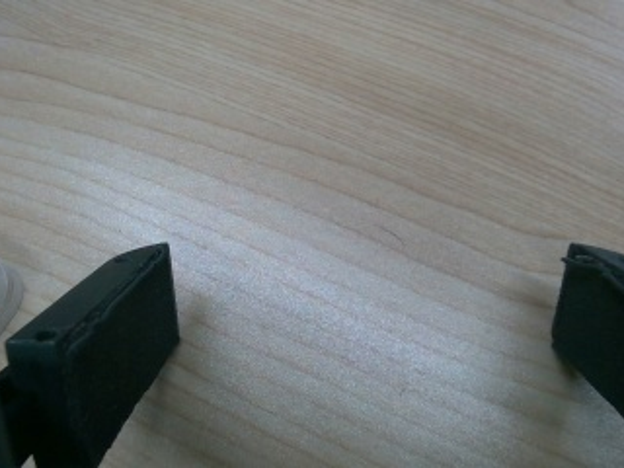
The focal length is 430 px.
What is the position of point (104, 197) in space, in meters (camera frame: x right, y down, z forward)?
(-0.056, -0.010, 0.116)

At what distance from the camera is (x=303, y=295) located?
10.2cm

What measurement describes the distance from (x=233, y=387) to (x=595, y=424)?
0.078 meters

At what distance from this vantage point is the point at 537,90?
0.407ft

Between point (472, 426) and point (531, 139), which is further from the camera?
point (531, 139)

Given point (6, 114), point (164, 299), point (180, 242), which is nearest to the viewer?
point (164, 299)

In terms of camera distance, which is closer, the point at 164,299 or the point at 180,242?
the point at 164,299

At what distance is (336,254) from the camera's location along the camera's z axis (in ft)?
0.347

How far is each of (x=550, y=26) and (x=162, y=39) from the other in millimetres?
127

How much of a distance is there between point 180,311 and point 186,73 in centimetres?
7.6

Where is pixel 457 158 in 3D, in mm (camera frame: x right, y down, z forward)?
(40, -21, 116)

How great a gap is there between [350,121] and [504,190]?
0.153ft

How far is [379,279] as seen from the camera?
103 millimetres

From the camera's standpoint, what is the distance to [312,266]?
0.105 m

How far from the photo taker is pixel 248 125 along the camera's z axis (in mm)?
124

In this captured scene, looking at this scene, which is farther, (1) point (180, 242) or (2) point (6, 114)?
(2) point (6, 114)

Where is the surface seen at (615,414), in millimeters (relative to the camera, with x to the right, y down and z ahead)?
(65, 39, 88)

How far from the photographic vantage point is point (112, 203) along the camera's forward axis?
0.378ft

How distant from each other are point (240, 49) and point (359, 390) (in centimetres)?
10.9

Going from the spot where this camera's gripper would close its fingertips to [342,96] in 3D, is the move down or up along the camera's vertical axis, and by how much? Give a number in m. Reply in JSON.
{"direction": "up", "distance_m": 0.048}

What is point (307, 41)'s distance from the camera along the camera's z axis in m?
0.136

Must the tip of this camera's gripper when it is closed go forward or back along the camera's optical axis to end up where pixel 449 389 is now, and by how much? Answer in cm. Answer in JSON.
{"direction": "back", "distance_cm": 2.0}

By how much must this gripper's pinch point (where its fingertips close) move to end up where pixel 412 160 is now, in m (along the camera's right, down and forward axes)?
(0.015, -0.027, 0.004)

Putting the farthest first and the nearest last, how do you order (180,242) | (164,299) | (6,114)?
(6,114) → (180,242) → (164,299)

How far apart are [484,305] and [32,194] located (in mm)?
122

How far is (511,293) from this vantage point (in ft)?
0.327

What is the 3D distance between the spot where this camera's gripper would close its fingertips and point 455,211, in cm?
2.8
